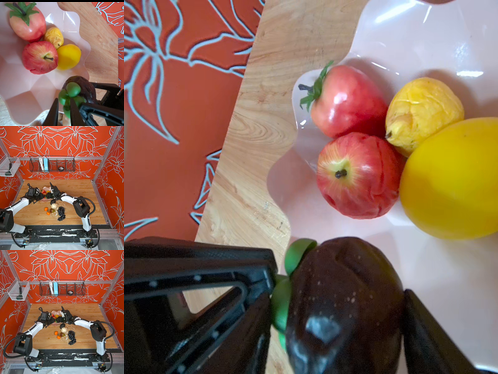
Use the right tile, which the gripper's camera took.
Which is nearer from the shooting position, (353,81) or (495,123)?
(495,123)

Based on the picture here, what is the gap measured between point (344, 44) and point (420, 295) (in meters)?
0.287

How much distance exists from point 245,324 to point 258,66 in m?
0.468

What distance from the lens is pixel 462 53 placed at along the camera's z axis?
139 millimetres

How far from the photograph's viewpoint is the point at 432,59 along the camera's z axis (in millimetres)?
156

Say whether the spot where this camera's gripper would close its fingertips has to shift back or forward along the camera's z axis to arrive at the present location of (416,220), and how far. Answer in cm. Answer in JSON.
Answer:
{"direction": "forward", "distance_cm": 3.3}

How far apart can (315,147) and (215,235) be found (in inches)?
12.61

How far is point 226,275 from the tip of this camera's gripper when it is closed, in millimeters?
54

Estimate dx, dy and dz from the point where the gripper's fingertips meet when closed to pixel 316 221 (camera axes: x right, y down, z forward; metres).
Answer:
(-0.007, -0.018, 0.113)

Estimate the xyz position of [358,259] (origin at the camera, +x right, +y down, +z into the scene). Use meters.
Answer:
(0.020, 0.028, 0.085)

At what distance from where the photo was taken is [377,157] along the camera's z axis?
143mm

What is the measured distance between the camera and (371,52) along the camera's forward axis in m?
0.183

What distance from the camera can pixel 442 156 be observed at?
0.348 ft

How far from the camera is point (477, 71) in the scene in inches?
5.25

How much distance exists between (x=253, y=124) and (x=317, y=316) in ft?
1.299

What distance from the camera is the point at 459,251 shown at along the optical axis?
0.135 meters

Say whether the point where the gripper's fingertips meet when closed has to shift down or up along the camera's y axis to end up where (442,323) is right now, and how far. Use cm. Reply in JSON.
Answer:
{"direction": "down", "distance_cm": 2.9}

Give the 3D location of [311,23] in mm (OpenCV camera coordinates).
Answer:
(2, -248, 337)

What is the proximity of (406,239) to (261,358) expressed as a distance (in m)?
0.133

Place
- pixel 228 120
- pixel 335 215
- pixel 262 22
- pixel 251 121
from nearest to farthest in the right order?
pixel 335 215 → pixel 251 121 → pixel 262 22 → pixel 228 120

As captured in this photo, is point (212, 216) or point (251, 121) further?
point (212, 216)

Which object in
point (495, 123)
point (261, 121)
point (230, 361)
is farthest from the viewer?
point (261, 121)

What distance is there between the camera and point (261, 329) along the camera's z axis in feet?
0.284

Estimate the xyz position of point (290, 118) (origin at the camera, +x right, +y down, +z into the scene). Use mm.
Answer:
(-31, -103, 339)

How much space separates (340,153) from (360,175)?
0.024m

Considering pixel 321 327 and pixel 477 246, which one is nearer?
pixel 321 327

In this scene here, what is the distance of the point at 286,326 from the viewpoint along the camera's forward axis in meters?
0.080
